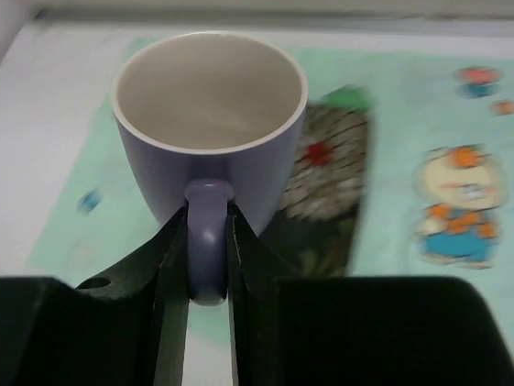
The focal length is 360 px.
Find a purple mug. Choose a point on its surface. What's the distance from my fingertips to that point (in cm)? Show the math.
Where the fingertips would meet: pixel (209, 215), depth ≈ 14.9 cm
Purple mug: pixel (209, 104), depth ≈ 20.0 cm
Forward = object depth - fingertip depth = 20.0 - 14.9 = 5.1 cm
Right of the fingertips ≈ -0.2 cm
Down from the fingertips ≈ -5.5 cm
Distance = √(forward² + right² + down²) = √(5.1² + (-0.2)² + (-5.5)²) = 7.5 cm
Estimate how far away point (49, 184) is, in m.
0.484
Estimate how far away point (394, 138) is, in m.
0.379
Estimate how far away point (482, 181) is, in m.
0.339
